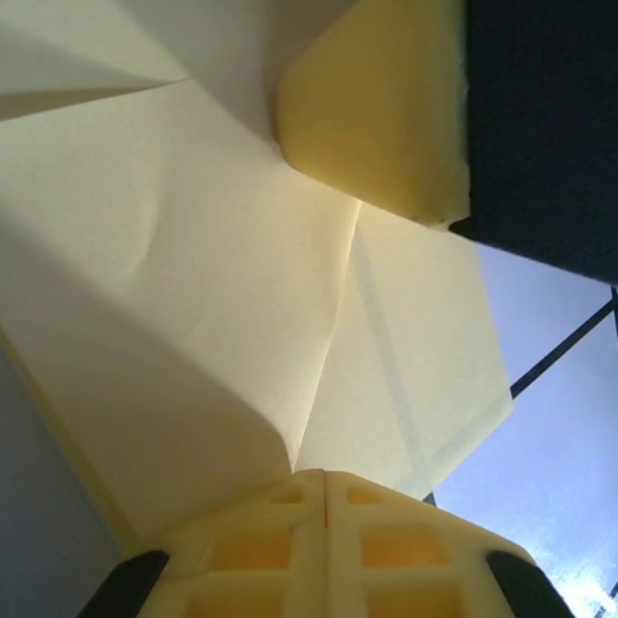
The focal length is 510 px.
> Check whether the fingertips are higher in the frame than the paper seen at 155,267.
No.
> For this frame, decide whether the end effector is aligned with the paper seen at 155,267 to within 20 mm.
No.
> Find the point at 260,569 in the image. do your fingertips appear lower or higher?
The fingertips are higher in the image.
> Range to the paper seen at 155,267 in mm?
The depth is 78 mm.
